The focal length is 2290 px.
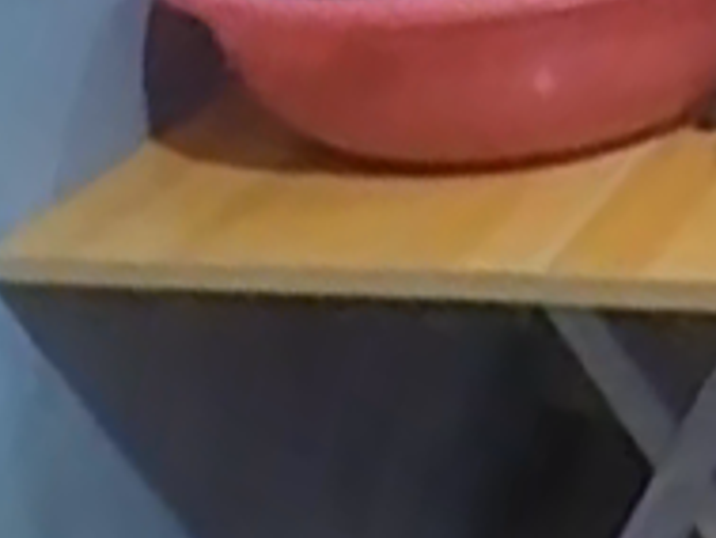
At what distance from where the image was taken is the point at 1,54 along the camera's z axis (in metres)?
1.20

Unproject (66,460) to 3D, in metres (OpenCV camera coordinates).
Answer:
(-0.165, 0.108, 1.302)

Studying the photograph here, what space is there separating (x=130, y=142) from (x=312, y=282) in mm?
239

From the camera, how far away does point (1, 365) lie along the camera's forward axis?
1.24 m

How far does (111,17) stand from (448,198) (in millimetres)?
220

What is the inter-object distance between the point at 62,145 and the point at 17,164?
0.218ft

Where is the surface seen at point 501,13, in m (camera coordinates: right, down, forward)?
(0.074, -0.131, 1.173)

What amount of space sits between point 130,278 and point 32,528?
0.524 feet

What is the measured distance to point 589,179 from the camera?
120.7 cm

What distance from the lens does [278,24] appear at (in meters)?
1.22

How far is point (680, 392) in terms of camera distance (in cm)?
129.7

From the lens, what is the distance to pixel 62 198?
4.148 ft

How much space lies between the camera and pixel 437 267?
118.3 centimetres

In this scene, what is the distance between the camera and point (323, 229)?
1227 mm

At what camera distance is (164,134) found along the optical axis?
1400 mm

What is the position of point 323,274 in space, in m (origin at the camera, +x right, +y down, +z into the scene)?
(-0.018, 0.003, 1.205)

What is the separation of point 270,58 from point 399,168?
94mm
